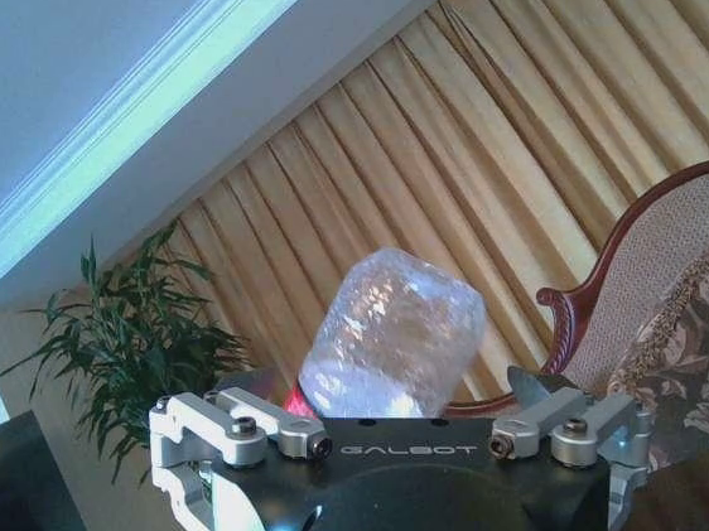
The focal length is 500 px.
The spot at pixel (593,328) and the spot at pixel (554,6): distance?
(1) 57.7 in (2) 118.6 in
(1)
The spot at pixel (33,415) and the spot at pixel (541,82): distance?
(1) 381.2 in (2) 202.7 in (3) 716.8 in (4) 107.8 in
(4)
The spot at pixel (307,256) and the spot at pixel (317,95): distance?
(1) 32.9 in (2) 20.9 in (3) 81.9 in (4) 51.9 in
(1)
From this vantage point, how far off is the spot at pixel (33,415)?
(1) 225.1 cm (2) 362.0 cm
(1)
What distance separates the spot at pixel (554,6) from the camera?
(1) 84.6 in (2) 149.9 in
(1)
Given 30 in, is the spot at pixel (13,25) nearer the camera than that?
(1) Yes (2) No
(2)
